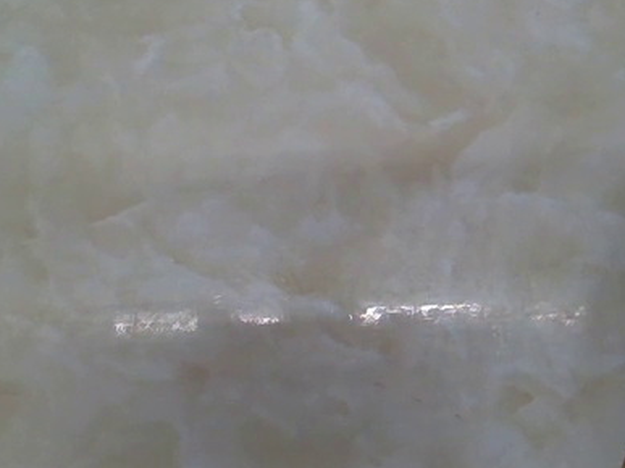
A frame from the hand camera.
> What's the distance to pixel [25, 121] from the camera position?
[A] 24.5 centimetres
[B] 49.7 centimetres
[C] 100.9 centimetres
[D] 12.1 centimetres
A
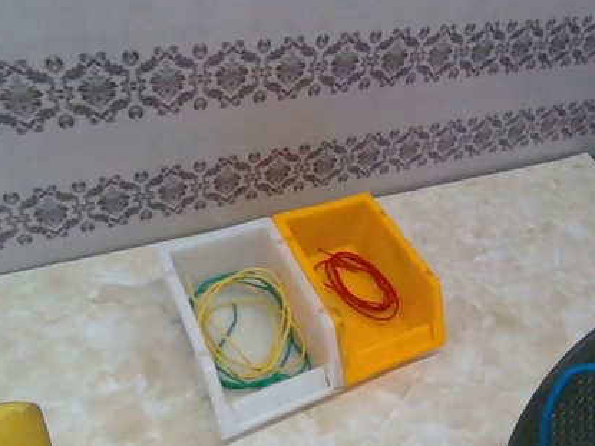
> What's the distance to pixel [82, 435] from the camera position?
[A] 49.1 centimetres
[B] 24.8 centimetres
A
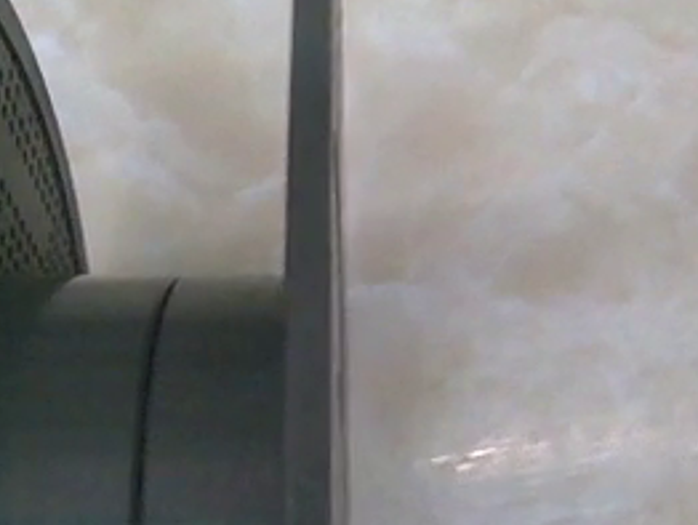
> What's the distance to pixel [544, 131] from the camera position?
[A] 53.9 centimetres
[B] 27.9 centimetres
B
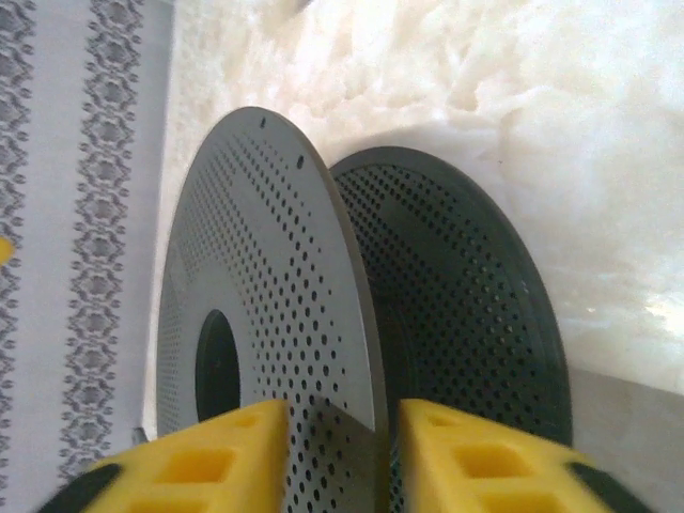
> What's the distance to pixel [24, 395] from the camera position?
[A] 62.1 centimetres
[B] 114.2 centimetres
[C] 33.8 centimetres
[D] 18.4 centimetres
A
